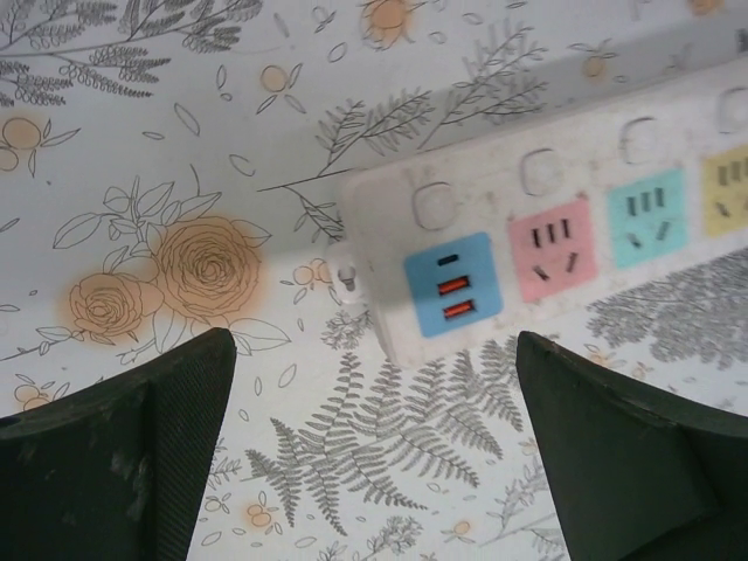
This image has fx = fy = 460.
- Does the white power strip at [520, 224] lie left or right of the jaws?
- right
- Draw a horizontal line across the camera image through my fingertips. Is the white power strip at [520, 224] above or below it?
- above
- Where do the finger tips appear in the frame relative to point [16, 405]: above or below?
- above
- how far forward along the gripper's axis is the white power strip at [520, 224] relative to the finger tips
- 4.5 cm
